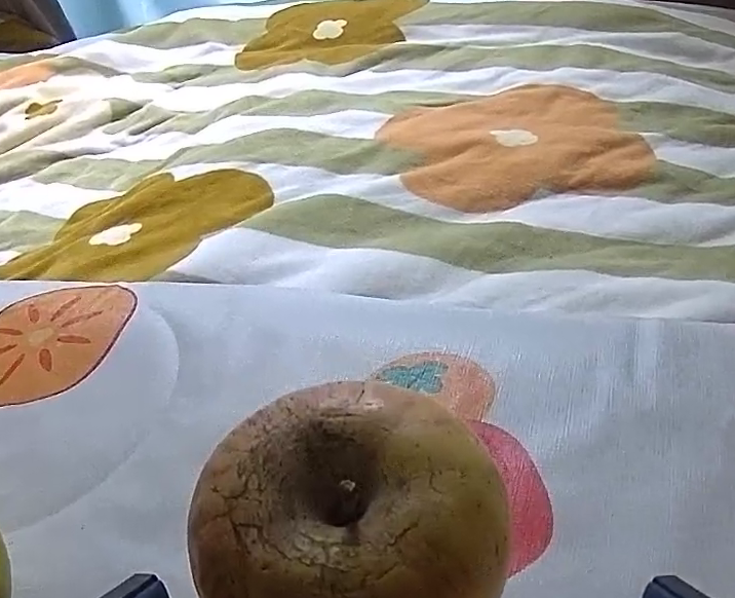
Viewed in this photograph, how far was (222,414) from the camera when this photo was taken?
0.852 feet

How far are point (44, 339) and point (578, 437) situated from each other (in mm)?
223

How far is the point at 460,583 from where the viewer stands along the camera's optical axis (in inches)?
5.75

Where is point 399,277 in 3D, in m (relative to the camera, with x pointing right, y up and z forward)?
(0.026, 0.017, 0.615)

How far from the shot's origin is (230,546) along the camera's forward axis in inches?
5.89

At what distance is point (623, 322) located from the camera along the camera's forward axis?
0.270 m

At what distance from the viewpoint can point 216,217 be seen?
0.720 metres

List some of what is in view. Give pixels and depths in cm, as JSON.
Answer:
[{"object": "brown apple", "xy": [350, 529], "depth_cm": 15.0}]

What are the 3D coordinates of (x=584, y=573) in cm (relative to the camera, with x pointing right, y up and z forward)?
(5.8, -7.3, 19.0)

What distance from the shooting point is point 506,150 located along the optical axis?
0.759 m

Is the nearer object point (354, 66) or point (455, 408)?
point (455, 408)

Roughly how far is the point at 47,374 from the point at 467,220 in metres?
0.451

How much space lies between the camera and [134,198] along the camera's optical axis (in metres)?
0.781

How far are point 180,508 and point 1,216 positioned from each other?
76.2cm

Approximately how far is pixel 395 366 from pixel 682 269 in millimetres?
398

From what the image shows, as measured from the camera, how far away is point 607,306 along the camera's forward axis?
1.804 ft

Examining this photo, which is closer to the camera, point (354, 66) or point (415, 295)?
point (415, 295)

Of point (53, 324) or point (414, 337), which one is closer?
point (414, 337)
